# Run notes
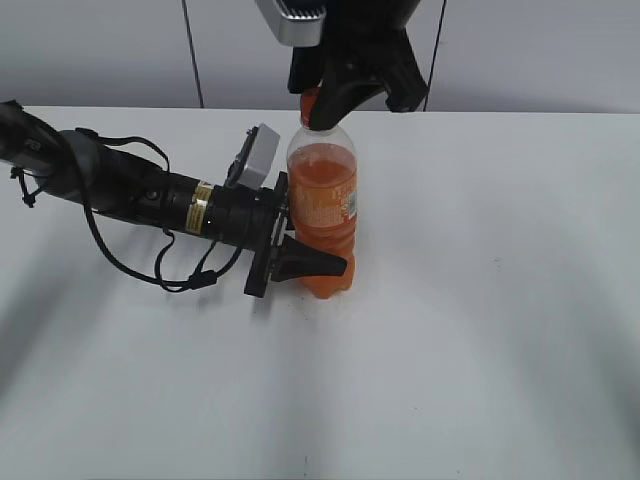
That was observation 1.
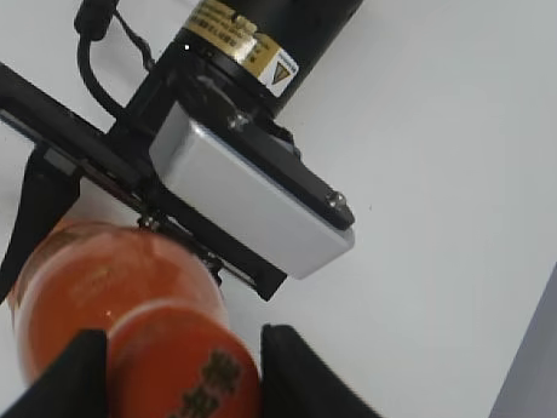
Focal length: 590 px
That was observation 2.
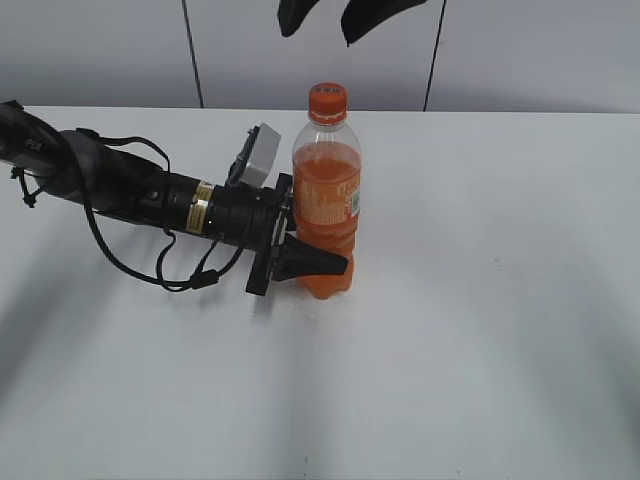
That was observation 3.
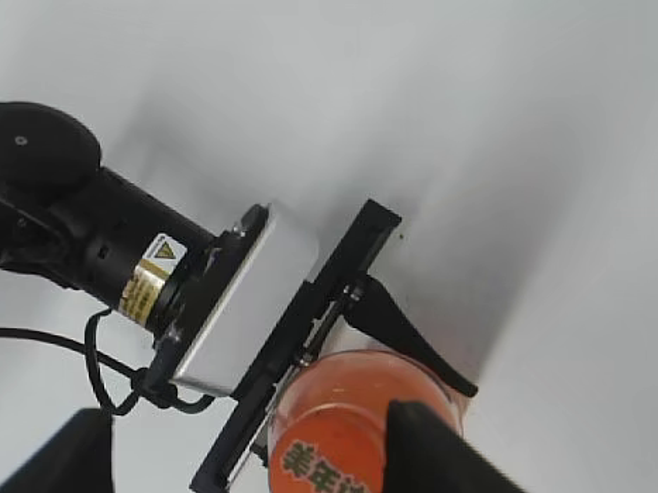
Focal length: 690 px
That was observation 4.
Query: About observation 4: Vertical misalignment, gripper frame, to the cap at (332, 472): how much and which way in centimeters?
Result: Down by 5.0 cm.
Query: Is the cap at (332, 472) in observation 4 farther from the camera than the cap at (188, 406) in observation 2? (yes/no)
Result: Yes.
